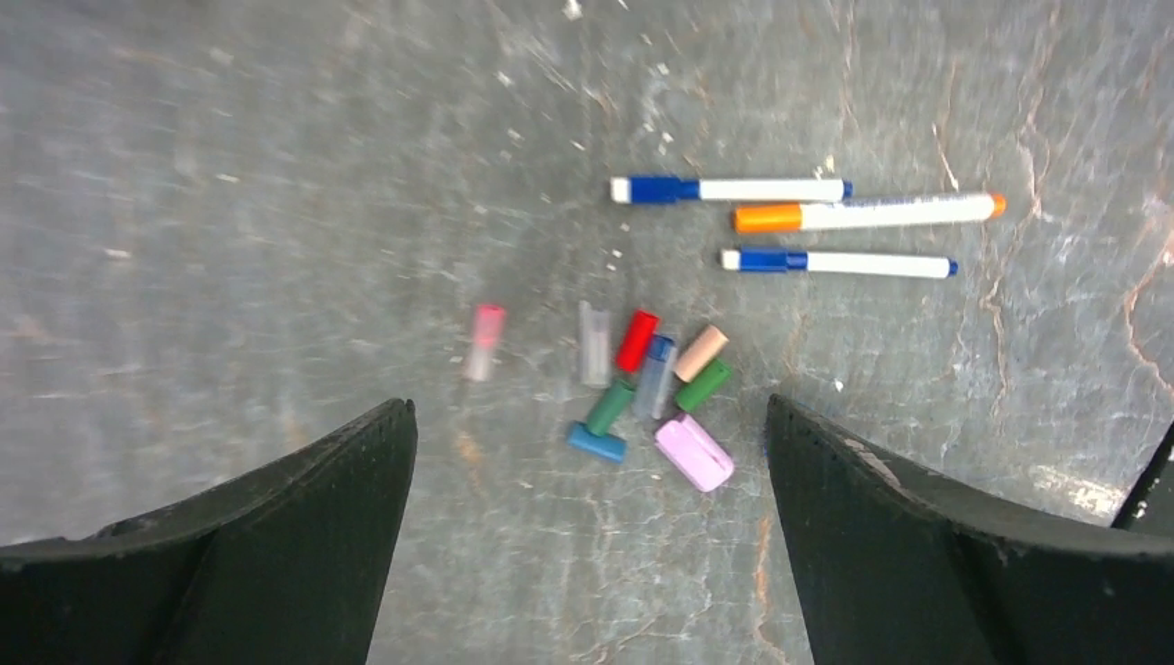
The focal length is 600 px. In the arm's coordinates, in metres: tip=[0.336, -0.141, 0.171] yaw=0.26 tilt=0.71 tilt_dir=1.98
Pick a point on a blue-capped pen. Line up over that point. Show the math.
Blue-capped pen: pixel (649, 190)
Spot straight below the gripper: (629, 313)
Error right in the picture ≈ 0.010 m
Error up in the picture ≈ 0.061 m
Picture right, in the arm's axes = (cos(yaw), sin(yaw)) = (cos(0.26), sin(0.26)) = (0.966, 0.257)
Picture up, in the arm's axes = (-sin(yaw), cos(yaw)) = (-0.257, 0.966)
Move = error right · picture right + error up · picture up = 0.010 · (0.966, 0.257) + 0.061 · (-0.257, 0.966) = (-0.006, 0.061) m
Target = tip + move = (0.336, -0.141) + (-0.006, 0.061) = (0.330, -0.080) m
Distance to move = √((-0.006)² + 0.061²) = 0.061 m
Lined up before the move (within 0.02 m)? 0.061 ≥ 0.02, so no
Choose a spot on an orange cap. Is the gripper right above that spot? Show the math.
Orange cap: pixel (760, 218)
Spot straight below the gripper: (629, 313)
Error right in the picture ≈ 0.063 m
Error up in the picture ≈ 0.049 m
Picture right, in the arm's axes = (cos(yaw), sin(yaw)) = (cos(0.26), sin(0.26)) = (0.966, 0.257)
Picture up, in the arm's axes = (-sin(yaw), cos(yaw)) = (-0.257, 0.966)
Move = error right · picture right + error up · picture up = 0.063 · (0.966, 0.257) + 0.049 · (-0.257, 0.966) = (0.048, 0.064) m
Target = tip + move = (0.336, -0.141) + (0.048, 0.064) = (0.384, -0.077) m
Distance to move = √(0.048² + 0.064²) = 0.080 m
Lined up (within 0.02 m)? 0.080 ≥ 0.02, so no
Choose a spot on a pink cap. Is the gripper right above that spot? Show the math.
Pink cap: pixel (687, 444)
Spot straight below the gripper: (629, 313)
Error right in the picture ≈ 0.031 m
Error up in the picture ≈ -0.063 m
Picture right, in the arm's axes = (cos(yaw), sin(yaw)) = (cos(0.26), sin(0.26)) = (0.966, 0.257)
Picture up, in the arm's axes = (-sin(yaw), cos(yaw)) = (-0.257, 0.966)
Move = error right · picture right + error up · picture up = 0.031 · (0.966, 0.257) + (-0.063) · (-0.257, 0.966) = (0.046, -0.053) m
Target = tip + move = (0.336, -0.141) + (0.046, -0.053) = (0.382, -0.194) m
Distance to move = √(0.046² + (-0.053)²) = 0.070 m
Lined up (within 0.02 m)? 0.070 ≥ 0.02, so no
